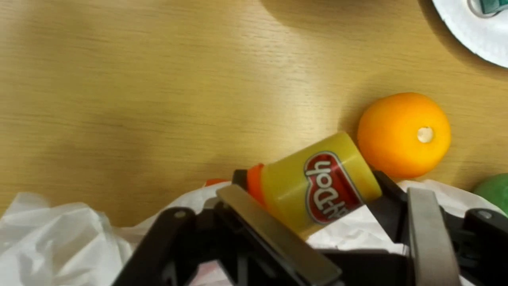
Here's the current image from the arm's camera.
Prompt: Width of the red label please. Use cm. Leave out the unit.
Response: 2.1

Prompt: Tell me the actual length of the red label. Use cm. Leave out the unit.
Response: 3.2

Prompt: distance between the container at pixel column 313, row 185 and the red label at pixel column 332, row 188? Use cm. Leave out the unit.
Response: 0.8

